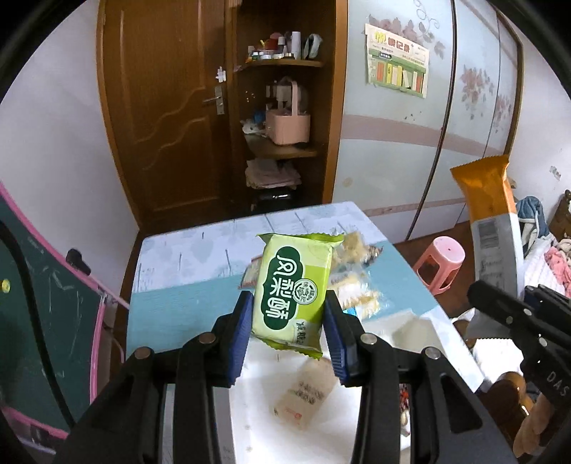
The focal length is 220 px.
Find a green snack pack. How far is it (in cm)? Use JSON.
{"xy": [291, 293], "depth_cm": 11.1}
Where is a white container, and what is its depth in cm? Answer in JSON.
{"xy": [403, 328], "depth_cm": 33.2}
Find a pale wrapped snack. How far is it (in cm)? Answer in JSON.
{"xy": [311, 389], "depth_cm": 27.1}
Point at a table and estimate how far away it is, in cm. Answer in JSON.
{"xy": [186, 314], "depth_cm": 37.7}
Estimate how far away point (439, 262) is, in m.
1.004
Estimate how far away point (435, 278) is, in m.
1.036
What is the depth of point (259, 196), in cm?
122.4
